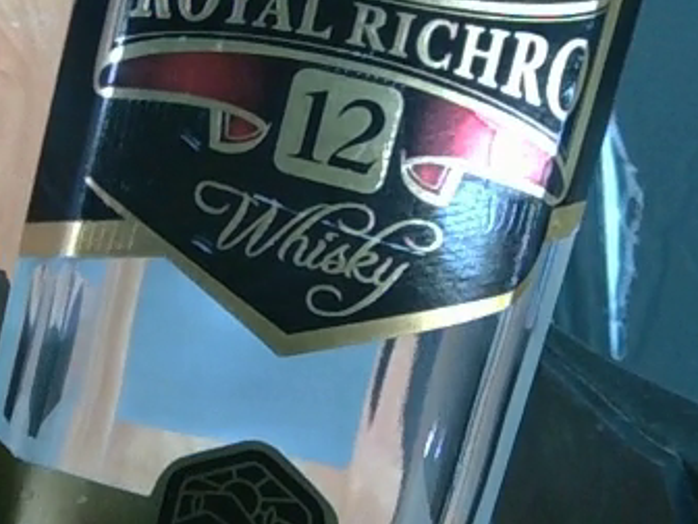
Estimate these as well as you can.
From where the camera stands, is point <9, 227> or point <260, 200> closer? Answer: point <260, 200>
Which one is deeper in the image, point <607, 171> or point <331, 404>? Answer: point <607, 171>
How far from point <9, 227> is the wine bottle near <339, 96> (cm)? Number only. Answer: 26.7
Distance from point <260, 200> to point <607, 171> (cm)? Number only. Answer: 28.4
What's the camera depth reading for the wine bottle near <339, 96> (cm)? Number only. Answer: 9.3
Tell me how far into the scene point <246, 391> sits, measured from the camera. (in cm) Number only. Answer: 9.5
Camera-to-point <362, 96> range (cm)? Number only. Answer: 9.4
